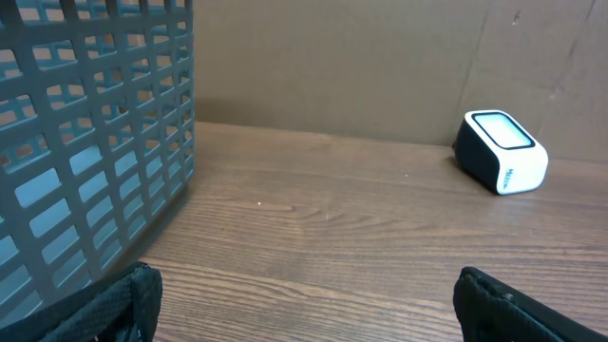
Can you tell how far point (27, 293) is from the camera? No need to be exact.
about 7 inches

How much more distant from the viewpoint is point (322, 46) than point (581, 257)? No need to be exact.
about 9 inches

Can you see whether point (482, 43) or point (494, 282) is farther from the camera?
point (482, 43)

